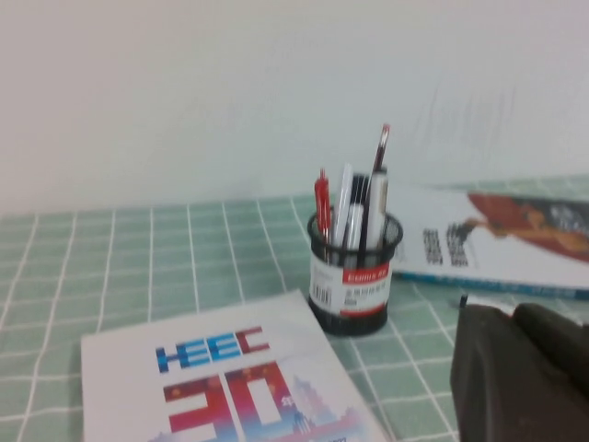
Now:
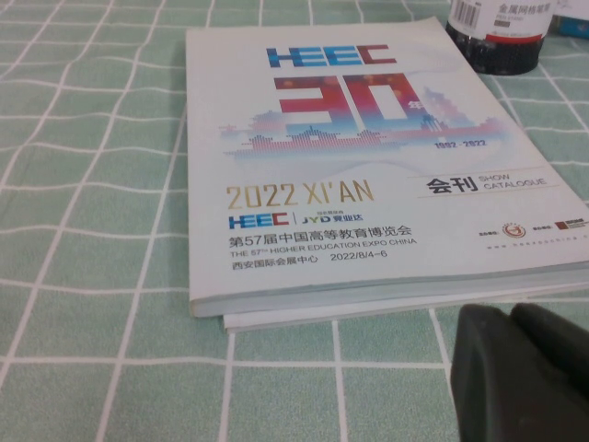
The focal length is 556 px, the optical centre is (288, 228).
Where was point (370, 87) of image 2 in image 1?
[248, 385]
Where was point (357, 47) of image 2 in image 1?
[236, 334]
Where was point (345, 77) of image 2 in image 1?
[226, 375]
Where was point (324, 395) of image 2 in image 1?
out of view
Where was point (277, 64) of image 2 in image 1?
[166, 368]
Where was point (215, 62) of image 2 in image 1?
[109, 374]
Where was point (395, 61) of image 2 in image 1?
[268, 346]
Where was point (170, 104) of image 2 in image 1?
[69, 427]
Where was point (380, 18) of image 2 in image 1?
[256, 282]
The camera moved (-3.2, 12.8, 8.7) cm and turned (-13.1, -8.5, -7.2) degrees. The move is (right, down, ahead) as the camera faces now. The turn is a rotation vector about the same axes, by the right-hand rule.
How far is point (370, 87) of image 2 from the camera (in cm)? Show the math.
Same point in image 1: (248, 385)
Lens distortion: small
With the camera's turn undone = (248, 385) rotated by (13.1, 8.5, 7.2) degrees = (320, 253)
Shift in y = 253 − 87 = 166 px
Pixels from centre = 253 − 228 = 25 px
Depth = (focal length × move down − pixels from centre × move ahead) ÷ shift = (556 × 12.8 − 25 × 8.7) ÷ 166 = (7116.8 − 217.5) ÷ 166 = 6899.3 ÷ 166 = 41.6 cm
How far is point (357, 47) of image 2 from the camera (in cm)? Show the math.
Same point in image 1: (236, 334)
Lens distortion: small
With the camera's turn undone = (236, 334) rotated by (13.1, 8.5, 7.2) degrees = (314, 204)
Shift in y = 204 − 47 = 157 px
Pixels from centre = 204 − 228 = -24 px
Depth = (focal length × move down − pixels from centre × move ahead) ÷ shift = (556 × 12.8 − (-24) × 8.7) ÷ 157 = (7116.8 − (-208.8)) ÷ 157 = 7325.6 ÷ 157 = 46.7 cm
